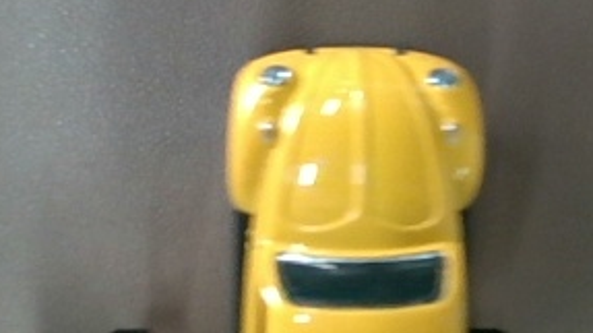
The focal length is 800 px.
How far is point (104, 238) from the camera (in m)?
0.163
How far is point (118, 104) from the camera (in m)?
0.161
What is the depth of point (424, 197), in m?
0.134
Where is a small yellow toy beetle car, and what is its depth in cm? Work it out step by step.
Position in the image: (350, 280)
Endpoints: (240, 297), (465, 297)
Size in pixels = 465 - 240 = 225 px
True size: about 3.8 cm
Distance = focal length * true size / size in pixels = 800 * 3.8 / 225 = 13.5 cm
